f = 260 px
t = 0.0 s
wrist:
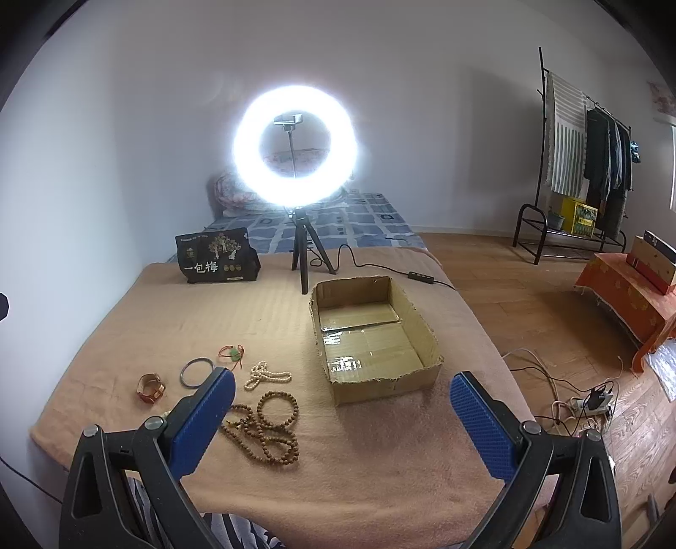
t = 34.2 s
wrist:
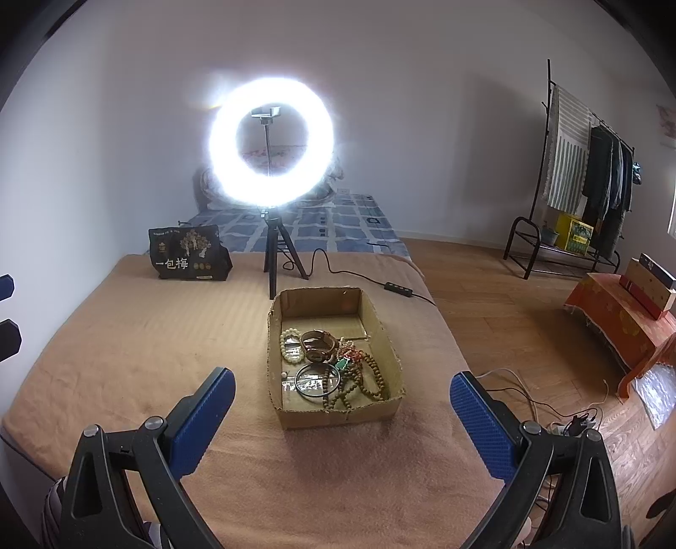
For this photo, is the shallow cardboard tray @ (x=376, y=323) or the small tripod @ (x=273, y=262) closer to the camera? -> shallow cardboard tray
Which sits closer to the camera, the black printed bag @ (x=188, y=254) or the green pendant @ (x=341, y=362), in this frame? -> green pendant
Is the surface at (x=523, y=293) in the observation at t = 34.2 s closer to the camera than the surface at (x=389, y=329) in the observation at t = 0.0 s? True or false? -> false
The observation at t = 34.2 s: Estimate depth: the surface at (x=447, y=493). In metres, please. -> 0.234
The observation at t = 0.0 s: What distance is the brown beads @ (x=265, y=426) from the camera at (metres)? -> 0.319
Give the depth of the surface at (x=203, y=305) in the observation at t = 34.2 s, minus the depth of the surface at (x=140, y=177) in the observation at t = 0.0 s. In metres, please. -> -0.127
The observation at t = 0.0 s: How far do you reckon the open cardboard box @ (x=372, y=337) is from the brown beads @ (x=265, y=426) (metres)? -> 0.245
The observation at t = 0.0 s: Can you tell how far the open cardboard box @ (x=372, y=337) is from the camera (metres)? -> 0.471
